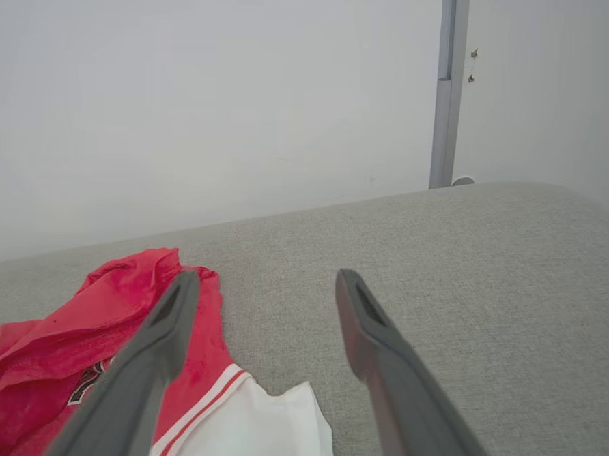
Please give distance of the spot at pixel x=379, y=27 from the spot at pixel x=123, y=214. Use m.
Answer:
0.542
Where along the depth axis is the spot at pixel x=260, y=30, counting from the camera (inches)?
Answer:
19.5
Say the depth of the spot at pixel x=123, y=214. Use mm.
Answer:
611
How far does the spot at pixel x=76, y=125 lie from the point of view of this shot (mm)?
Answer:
515
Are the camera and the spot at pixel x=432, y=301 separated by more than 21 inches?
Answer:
no
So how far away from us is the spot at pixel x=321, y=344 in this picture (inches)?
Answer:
10.8
